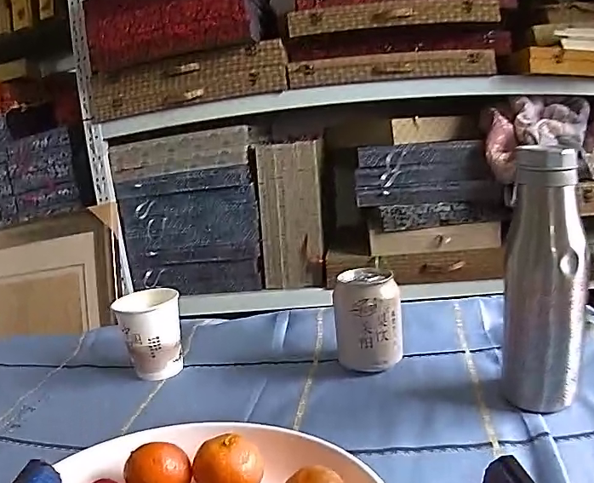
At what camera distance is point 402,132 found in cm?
132.3

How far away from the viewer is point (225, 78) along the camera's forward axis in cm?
128.8

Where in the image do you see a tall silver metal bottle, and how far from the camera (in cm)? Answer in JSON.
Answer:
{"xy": [545, 281], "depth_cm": 36.8}

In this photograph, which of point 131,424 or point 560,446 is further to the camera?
point 131,424

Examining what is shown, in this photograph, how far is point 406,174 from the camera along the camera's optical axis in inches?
51.92

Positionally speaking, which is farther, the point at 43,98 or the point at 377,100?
the point at 43,98

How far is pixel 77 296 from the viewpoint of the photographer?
4.409 feet

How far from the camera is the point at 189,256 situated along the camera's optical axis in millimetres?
1434

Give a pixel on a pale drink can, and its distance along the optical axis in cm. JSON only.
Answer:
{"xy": [368, 319], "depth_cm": 47.4}

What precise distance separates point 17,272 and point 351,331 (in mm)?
1222

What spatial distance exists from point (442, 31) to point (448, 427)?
3.743 ft

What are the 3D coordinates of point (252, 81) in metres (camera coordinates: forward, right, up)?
(1.287, -0.109, 0.408)

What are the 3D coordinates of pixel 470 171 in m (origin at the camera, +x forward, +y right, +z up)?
(1.302, 0.446, 0.188)

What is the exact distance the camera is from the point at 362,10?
3.967ft

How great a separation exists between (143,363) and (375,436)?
10.38 inches

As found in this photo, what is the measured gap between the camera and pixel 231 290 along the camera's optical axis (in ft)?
4.73

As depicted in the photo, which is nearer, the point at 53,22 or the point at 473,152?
the point at 473,152

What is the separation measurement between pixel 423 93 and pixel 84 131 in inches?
36.15

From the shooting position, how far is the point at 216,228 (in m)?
1.41

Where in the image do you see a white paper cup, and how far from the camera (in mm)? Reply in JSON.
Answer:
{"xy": [149, 332], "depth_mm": 511}
